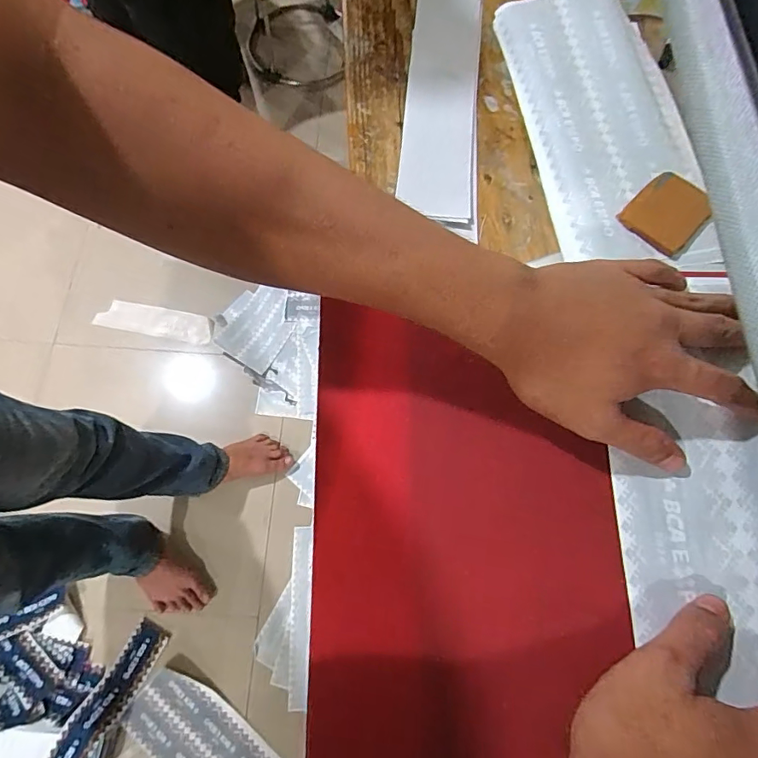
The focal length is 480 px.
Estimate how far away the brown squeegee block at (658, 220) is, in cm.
47.5
